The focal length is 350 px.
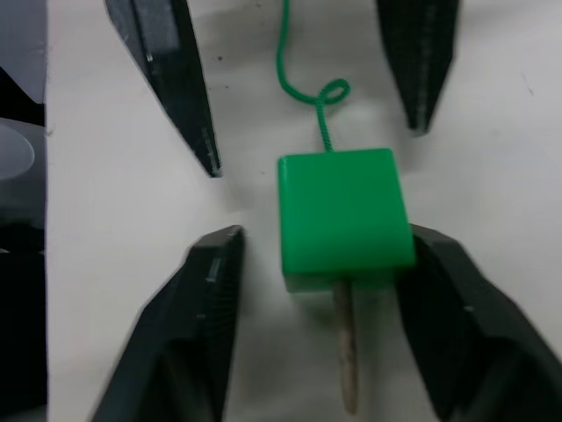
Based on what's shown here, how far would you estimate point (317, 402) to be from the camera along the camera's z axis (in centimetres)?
8.5

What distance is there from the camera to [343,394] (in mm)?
79

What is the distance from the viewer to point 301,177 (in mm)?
85

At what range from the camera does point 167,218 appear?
4.33 inches

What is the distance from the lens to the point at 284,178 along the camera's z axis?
8.6cm

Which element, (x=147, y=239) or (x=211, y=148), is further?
(x=147, y=239)

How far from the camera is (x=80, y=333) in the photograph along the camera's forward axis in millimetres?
99

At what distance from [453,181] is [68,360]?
125mm

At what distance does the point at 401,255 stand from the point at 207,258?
4.4cm

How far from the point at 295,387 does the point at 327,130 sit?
0.253 feet

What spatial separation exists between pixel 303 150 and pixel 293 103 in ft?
0.066

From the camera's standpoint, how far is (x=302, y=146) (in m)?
0.117

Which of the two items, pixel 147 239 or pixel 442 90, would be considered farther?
pixel 147 239

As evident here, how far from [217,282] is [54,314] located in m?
0.062

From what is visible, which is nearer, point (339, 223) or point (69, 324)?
point (339, 223)

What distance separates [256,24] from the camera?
5.50 inches

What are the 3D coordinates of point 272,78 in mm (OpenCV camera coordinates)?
(-3, -48, 129)

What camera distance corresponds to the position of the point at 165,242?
0.107 metres

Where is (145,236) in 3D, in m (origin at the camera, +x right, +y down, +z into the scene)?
(-0.043, 0.009, 0.108)

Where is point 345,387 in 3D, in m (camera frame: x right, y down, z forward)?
(0.015, 0.042, 0.080)
